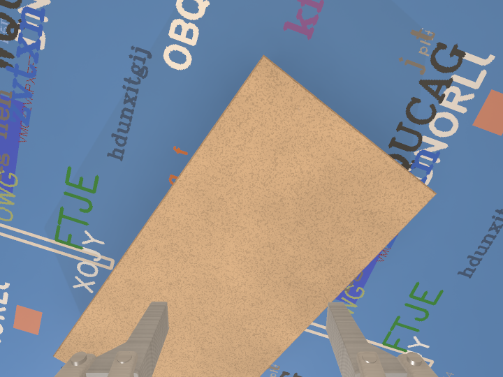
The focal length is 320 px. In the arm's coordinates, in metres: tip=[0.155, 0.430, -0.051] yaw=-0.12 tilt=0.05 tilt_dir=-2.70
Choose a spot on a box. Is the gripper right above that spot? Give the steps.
Box: pixel (254, 234)
Going straight down, the gripper lands at: (250, 265)
Offset right in the picture ~ 0.002 m
Offset up in the picture ~ 0.019 m
Picture right, in the arm's axes = (cos(yaw), sin(yaw)) = (cos(-0.12), sin(-0.12)) = (0.993, -0.120)
Picture up, in the arm's axes = (-sin(yaw), cos(yaw)) = (0.120, 0.993)
Move = offset right * picture right + offset up * picture up = 0.002 * (0.993, -0.120) + 0.019 * (0.120, 0.993) = (0.004, 0.019) m
Target = tip + move = (0.155, 0.430) + (0.004, 0.019) = (0.159, 0.449) m
Distance to move = sqrt(0.004**2 + 0.019**2) = 0.019 m
Lined up (within 0.02 m)? 0.019 < 0.02, so yes
